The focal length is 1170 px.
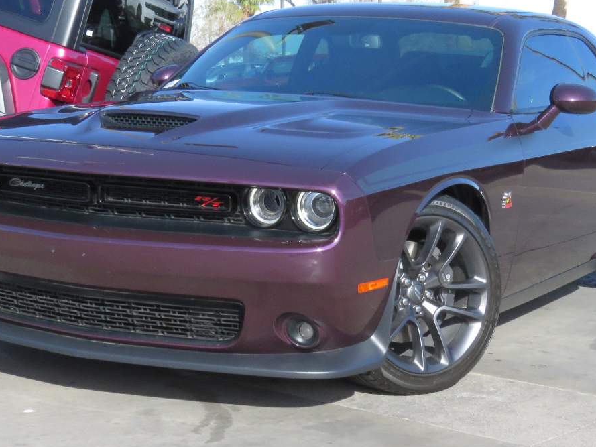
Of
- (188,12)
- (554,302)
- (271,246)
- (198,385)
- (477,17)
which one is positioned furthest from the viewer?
(188,12)

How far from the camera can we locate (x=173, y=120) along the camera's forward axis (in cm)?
422

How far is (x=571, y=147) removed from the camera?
17.0ft

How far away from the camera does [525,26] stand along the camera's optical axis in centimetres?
537

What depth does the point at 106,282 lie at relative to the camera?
3.76m

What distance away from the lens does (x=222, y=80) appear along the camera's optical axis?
209 inches

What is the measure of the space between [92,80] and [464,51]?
2.97m

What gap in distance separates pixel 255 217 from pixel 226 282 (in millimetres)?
228

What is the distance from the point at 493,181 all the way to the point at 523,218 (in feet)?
1.17

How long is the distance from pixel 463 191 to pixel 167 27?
4501 millimetres

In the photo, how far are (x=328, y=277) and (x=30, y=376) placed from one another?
1.40 meters

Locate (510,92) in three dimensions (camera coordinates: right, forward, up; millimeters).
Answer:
(897, 4924, 554)

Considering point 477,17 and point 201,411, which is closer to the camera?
point 201,411

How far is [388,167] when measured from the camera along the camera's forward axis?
12.4ft

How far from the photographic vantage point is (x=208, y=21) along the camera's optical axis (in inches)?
1711

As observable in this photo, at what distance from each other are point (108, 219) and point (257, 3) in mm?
41108

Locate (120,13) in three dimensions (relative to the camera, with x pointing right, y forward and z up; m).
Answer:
(-1.17, 7.65, 1.38)

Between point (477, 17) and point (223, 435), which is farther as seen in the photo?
point (477, 17)

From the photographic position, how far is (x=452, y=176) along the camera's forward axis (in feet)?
13.7

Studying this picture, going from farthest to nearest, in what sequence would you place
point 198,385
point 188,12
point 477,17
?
1. point 188,12
2. point 477,17
3. point 198,385

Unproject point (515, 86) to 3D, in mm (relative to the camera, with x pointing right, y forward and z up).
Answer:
(927, 4982, 584)

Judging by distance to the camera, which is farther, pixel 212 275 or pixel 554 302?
pixel 554 302

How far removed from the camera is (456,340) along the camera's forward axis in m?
4.38
